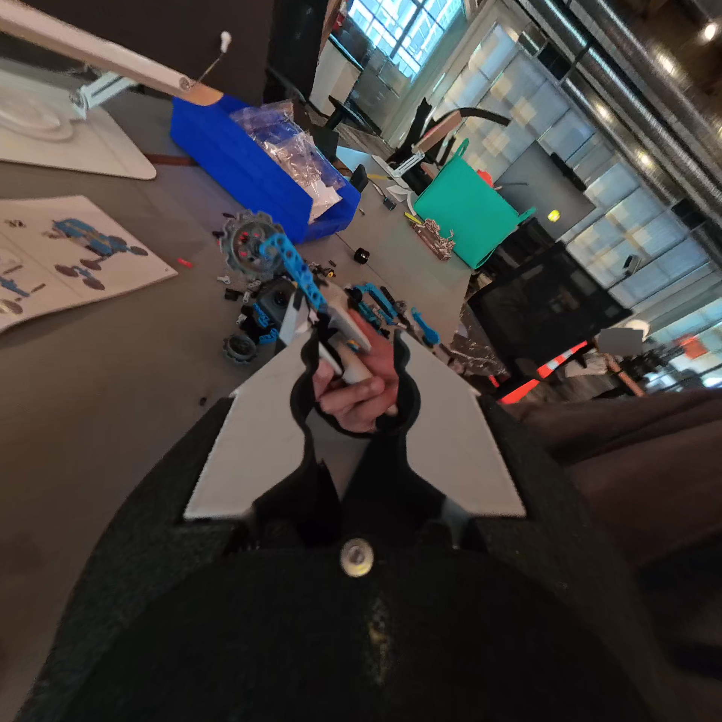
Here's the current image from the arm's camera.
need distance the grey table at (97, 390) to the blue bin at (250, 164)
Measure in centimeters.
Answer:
It's about 41 cm.
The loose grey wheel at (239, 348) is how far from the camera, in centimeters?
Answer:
Looks like 34 cm.
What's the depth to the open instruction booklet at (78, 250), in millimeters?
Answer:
Roughly 296 mm.
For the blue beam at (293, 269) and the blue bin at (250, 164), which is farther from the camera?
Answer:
The more distant is the blue bin.
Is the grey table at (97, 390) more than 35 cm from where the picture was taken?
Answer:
No
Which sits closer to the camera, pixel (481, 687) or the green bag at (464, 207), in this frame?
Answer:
Should be pixel (481, 687).
